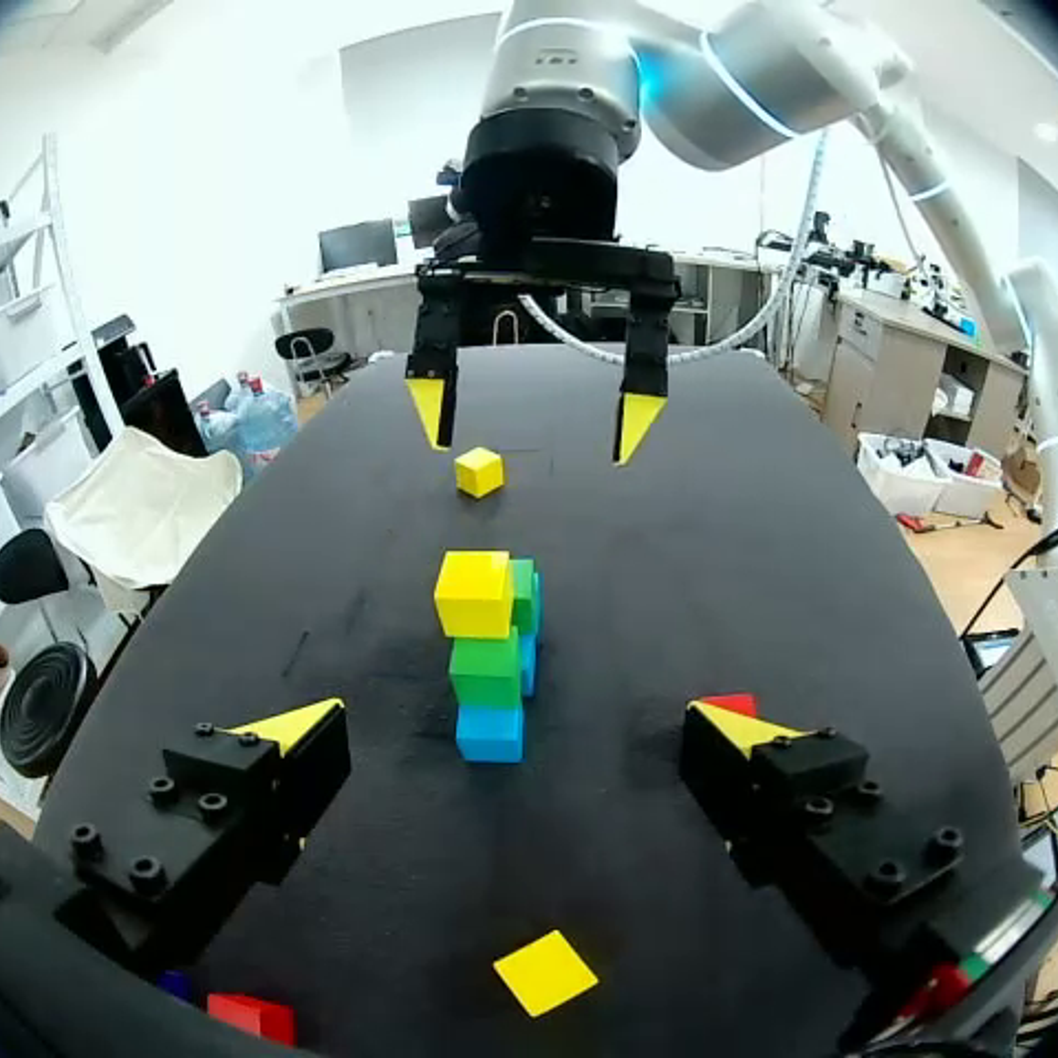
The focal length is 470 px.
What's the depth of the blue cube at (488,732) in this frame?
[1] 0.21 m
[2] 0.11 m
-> 1
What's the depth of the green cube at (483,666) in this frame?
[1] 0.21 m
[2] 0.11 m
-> 1
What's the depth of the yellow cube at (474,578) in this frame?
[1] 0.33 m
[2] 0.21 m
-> 2
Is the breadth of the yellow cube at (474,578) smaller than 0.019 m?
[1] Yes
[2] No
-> 2
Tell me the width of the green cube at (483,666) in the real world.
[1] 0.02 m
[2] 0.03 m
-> 2
